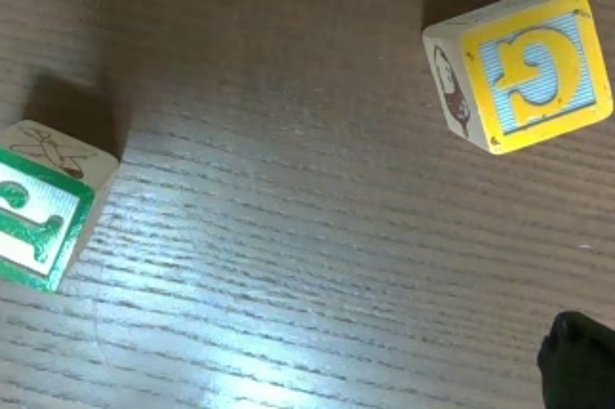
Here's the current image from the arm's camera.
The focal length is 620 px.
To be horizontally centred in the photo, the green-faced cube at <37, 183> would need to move right.
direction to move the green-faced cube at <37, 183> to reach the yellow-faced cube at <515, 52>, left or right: right
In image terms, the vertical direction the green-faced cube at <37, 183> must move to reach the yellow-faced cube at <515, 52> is up.
